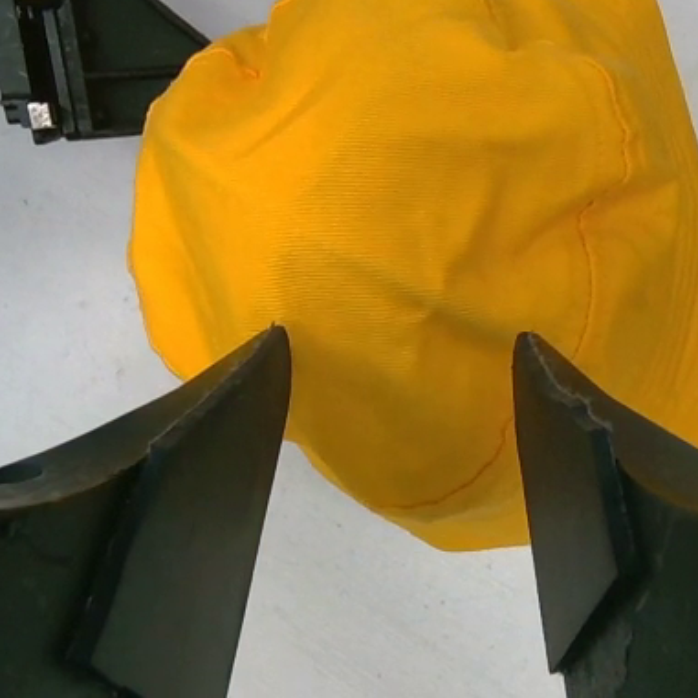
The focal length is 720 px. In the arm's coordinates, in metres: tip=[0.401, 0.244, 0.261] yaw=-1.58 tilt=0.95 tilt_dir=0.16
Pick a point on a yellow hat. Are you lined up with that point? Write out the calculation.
Yellow hat: at (435, 165)
Spot straight below the gripper: (414, 345)
Gap right in the picture ≈ 0.005 m
Gap up in the picture ≈ 0.040 m
Picture right, in the arm's axes = (cos(yaw), sin(yaw)) = (cos(-1.58), sin(-1.58)) = (-0.009, -1.000)
Picture up, in the arm's axes = (-sin(yaw), cos(yaw)) = (1.000, -0.009)
Move = gap right × picture right + gap up × picture up = 0.005 × (-0.009, -1.000) + 0.040 × (1.000, -0.009) = (0.040, -0.005) m
Target = tip + move = (0.401, 0.244) + (0.040, -0.005) = (0.441, 0.239) m
Distance to move = √(0.040² + (-0.005)²) = 0.040 m
Lined up (within 0.02 m)? 0.040 ≥ 0.02, so no
